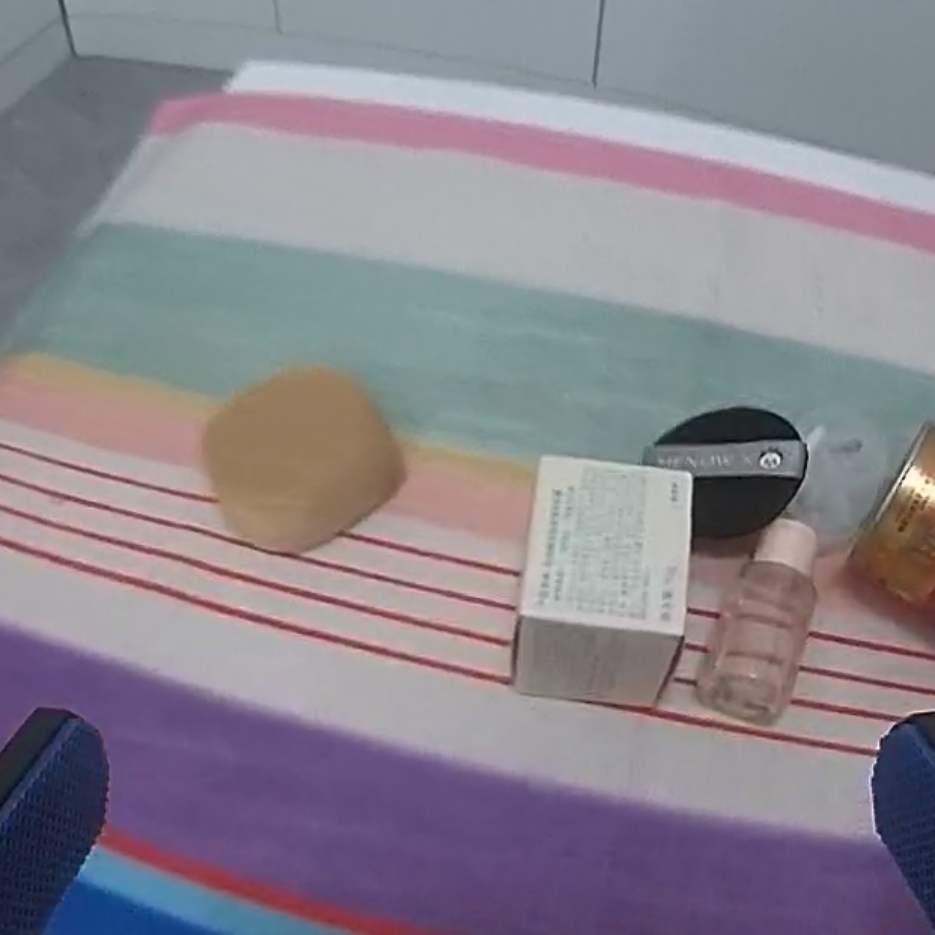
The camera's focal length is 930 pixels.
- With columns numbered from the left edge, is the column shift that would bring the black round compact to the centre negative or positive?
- Negative.
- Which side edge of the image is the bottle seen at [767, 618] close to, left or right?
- Right.
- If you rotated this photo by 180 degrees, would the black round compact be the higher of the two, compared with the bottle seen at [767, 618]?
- No.
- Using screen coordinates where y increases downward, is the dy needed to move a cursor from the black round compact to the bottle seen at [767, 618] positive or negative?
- Positive.
